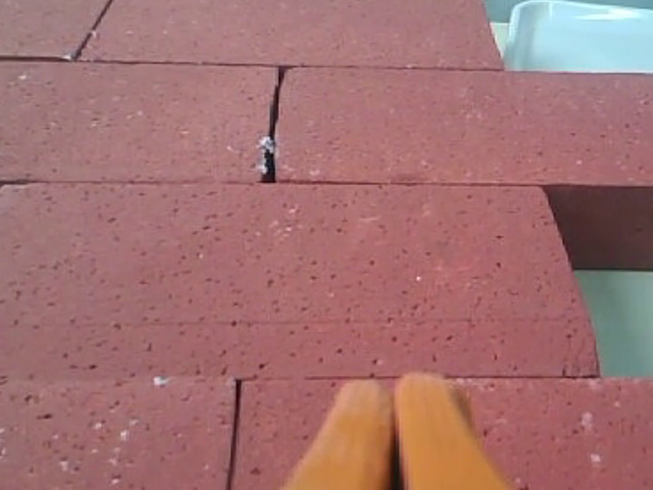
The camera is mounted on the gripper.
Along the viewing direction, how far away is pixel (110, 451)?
27.0 centimeters
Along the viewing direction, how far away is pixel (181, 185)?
39.0 centimeters
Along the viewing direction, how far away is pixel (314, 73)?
47.9 centimeters
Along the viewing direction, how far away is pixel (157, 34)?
51.7 centimeters
